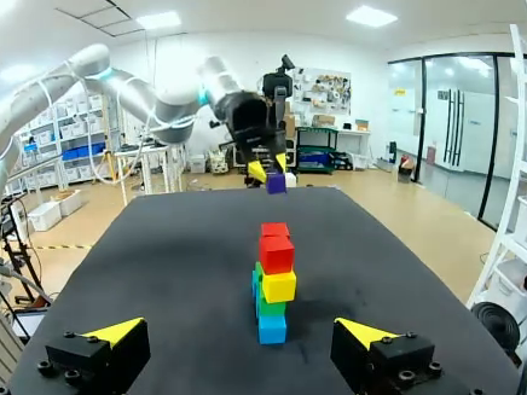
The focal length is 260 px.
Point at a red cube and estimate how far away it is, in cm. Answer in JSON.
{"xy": [278, 253], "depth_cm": 25.6}
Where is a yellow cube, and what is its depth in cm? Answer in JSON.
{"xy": [278, 286], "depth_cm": 26.2}
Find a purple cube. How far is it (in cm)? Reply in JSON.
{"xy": [274, 184], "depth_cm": 42.6}
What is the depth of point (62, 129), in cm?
339.8
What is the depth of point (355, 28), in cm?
294.0
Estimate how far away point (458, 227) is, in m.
2.253
